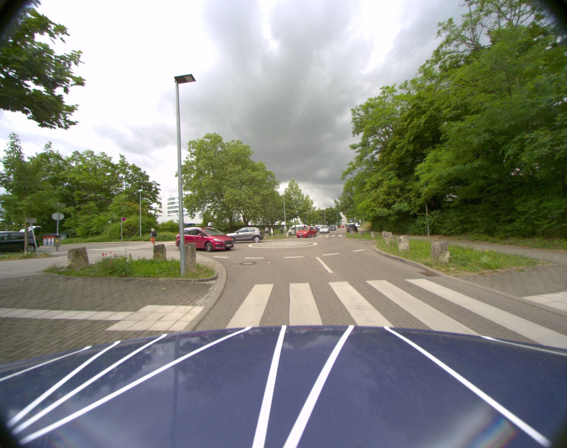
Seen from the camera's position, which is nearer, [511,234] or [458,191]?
[511,234]

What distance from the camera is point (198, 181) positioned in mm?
32216

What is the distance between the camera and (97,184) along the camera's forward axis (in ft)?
113

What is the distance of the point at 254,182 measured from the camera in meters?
36.5

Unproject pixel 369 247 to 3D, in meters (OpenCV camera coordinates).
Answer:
(5.36, 1.36, 12.55)

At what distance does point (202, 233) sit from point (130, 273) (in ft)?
25.1

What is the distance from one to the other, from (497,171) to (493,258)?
6.17 metres

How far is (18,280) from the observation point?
580 cm

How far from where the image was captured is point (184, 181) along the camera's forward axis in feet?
125

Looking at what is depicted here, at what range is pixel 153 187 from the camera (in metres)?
38.6

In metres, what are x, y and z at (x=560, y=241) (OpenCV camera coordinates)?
(10.59, 0.58, 7.66)

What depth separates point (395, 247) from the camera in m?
10.0

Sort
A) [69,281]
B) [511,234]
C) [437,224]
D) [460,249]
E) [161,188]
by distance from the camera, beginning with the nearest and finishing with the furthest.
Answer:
[69,281], [460,249], [511,234], [437,224], [161,188]

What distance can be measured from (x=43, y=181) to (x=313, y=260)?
16902mm

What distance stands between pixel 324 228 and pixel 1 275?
126 ft

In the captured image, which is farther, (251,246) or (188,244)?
(251,246)

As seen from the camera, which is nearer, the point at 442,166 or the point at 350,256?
the point at 350,256

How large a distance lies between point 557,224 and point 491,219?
3847mm

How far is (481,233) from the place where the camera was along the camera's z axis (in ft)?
36.0

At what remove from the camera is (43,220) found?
37.8ft

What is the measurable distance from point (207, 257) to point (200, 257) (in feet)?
2.03

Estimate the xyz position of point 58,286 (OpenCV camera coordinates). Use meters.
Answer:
(-5.91, 1.57, 5.19)

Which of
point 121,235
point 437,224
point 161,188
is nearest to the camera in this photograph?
point 437,224
